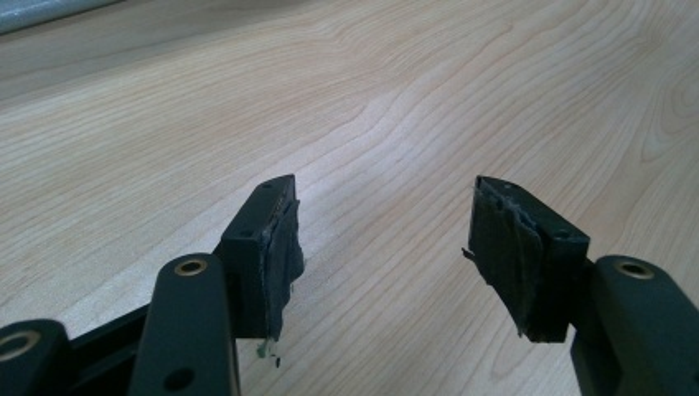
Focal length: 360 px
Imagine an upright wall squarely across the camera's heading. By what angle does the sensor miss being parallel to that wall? Around 59°
